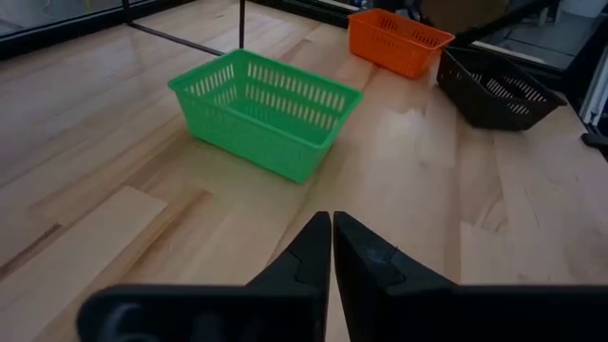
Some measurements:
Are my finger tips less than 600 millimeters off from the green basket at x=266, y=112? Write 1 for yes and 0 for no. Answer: 1
